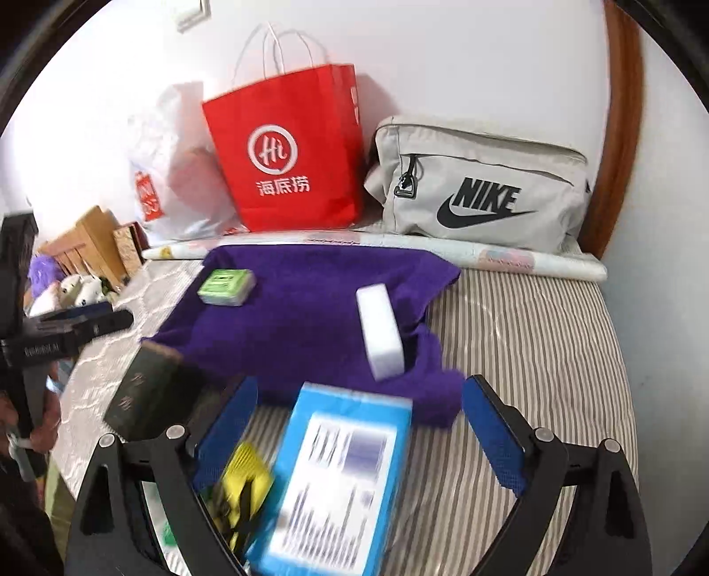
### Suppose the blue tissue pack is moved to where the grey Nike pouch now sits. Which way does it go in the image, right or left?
Right.

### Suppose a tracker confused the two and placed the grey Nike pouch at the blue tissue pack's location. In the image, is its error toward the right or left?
Left.

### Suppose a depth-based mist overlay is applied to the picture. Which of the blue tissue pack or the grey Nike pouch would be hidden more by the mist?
The grey Nike pouch.

